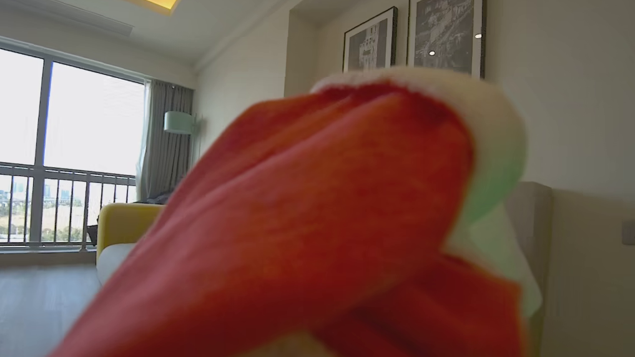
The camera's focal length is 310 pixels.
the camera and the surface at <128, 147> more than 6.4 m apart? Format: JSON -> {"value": false}
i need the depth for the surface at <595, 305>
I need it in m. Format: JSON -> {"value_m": 1.09}
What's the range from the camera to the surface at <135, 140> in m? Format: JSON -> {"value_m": 3.27}
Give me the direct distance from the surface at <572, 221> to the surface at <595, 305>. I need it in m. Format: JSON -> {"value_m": 0.30}
